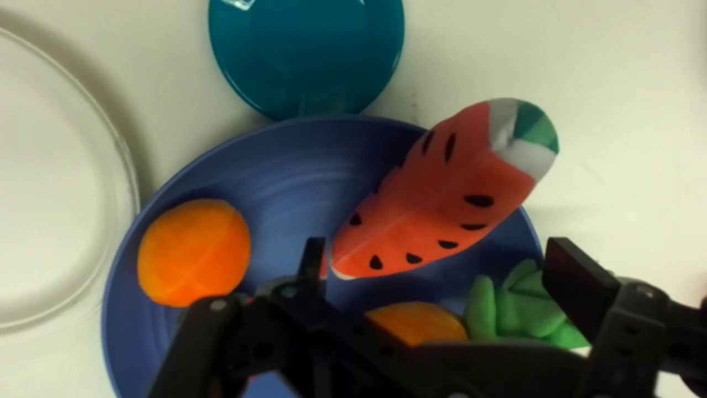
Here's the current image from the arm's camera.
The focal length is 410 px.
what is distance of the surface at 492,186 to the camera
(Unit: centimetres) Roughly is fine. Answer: 14
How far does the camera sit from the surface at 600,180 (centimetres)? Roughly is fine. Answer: 26
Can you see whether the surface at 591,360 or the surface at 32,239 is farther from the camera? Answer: surface at 32,239
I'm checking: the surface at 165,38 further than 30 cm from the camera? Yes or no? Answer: No
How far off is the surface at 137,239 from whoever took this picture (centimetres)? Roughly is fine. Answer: 21
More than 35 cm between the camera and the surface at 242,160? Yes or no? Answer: No
